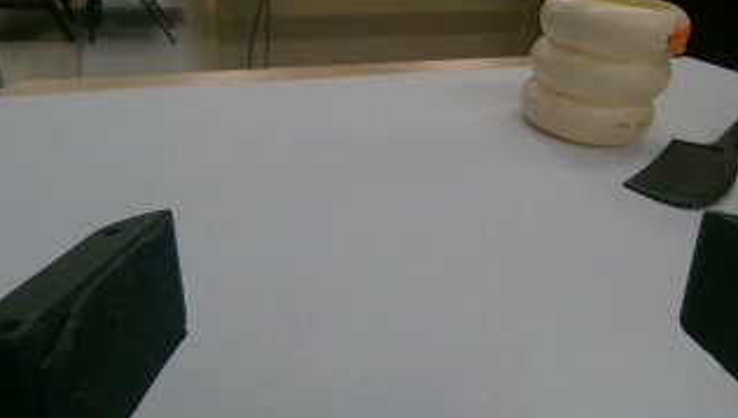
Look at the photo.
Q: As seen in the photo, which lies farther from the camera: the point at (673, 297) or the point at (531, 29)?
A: the point at (531, 29)
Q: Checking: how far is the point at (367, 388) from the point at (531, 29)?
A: 202.5 cm
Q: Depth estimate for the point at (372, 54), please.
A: 175.8 cm
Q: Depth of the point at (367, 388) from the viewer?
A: 17.7 cm
